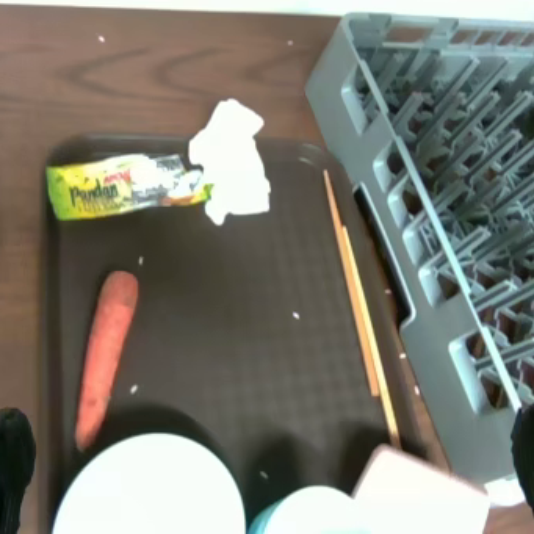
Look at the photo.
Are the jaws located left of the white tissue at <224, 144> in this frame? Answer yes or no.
no
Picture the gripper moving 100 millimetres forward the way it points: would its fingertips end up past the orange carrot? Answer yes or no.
no
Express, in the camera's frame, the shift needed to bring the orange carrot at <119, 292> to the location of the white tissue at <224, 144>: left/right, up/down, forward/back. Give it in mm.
right: 73, then up: 138, then forward: 102
